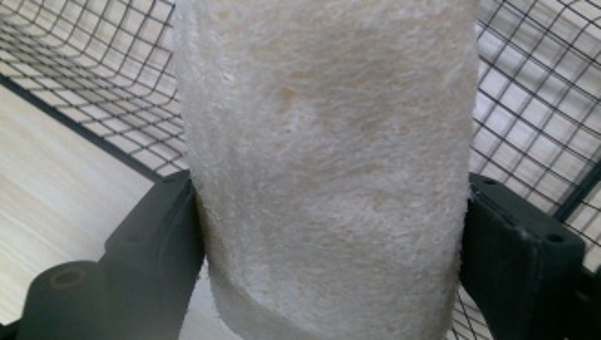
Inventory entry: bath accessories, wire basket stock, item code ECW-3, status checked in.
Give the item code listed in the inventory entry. The item code listed is ECW-3.
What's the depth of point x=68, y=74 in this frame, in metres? Approx. 0.244 m
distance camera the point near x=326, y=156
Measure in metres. Approx. 0.067 m
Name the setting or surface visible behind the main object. Black wire mesh and a light wood-look surface
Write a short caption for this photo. Pale fibrous object over wire mesh
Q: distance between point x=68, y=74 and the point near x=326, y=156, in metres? Approx. 0.240 m
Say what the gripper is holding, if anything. The gripper is holding a pale, fibrous object that looks like a loofah sponge.
